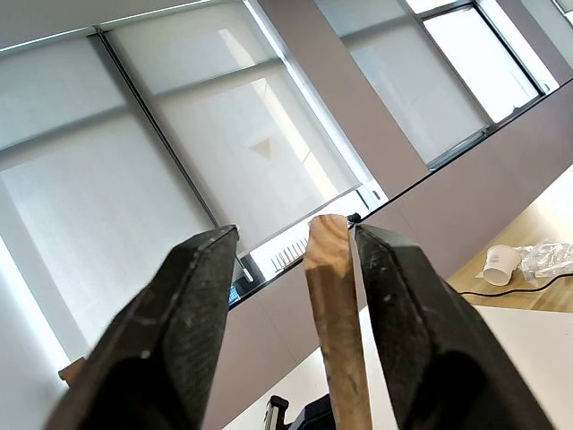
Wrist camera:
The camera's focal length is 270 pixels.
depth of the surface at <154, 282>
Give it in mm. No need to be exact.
The estimated depth of the surface at <154, 282> from the camera is 66 millimeters.
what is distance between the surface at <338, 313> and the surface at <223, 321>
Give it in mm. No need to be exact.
The vector from the surface at <338, 313> to the surface at <223, 321> has a length of 38 millimeters.
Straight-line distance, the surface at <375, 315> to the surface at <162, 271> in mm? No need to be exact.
A string stretched from the surface at <375, 315> to the surface at <162, 271> would measure 61 millimeters.
